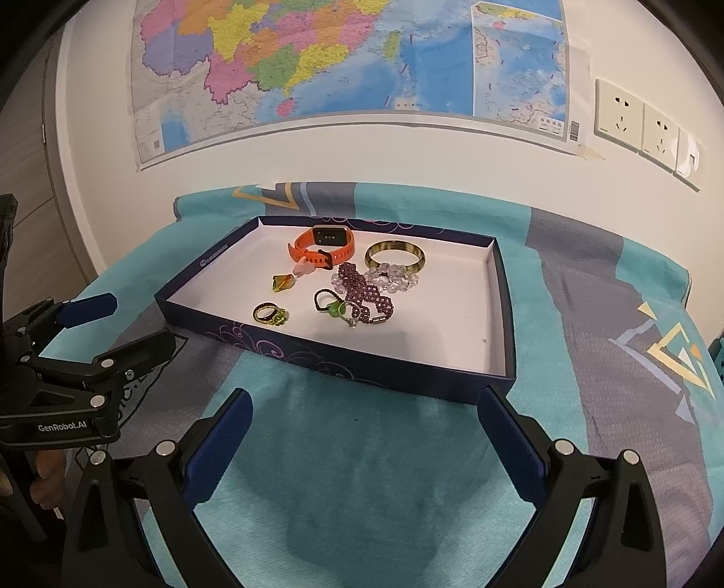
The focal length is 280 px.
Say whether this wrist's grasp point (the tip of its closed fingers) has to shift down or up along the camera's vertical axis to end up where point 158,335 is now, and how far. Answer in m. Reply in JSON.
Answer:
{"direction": "up", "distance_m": 0.024}

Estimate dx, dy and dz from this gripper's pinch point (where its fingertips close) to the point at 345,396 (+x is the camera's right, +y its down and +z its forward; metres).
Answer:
(-0.013, 0.016, 0.039)

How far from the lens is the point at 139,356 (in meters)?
0.102

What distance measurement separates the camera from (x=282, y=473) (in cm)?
13.0

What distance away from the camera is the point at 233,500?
0.114 m

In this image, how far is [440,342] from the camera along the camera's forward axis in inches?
7.81

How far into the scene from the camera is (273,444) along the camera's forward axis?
143 millimetres

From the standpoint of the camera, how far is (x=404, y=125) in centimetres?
31.3

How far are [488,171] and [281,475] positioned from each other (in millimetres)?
401

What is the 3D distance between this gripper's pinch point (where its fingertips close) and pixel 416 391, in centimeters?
4.7

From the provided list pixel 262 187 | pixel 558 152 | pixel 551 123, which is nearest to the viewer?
pixel 551 123

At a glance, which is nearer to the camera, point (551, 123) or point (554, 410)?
point (554, 410)

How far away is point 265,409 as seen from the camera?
0.531 ft

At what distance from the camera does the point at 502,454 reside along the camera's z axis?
0.263 feet

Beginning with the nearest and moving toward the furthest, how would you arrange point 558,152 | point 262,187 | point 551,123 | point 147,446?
point 147,446 → point 551,123 → point 558,152 → point 262,187

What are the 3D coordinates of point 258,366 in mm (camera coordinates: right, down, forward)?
(-76, 39, 188)

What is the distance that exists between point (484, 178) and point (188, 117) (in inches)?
22.30

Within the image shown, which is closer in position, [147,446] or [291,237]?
[147,446]

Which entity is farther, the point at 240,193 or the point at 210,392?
the point at 240,193

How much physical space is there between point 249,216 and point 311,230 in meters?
0.217

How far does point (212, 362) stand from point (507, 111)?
1.415 ft

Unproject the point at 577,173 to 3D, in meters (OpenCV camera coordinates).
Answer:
(0.296, -0.193, 0.261)

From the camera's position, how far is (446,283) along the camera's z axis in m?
0.253

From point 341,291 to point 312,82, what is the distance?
0.328 m

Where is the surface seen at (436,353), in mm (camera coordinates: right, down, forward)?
(52, 29, 190)

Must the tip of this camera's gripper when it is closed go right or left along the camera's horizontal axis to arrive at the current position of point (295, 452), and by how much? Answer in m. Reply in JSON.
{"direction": "left", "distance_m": 0.040}

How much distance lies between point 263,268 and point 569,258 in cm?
40.7
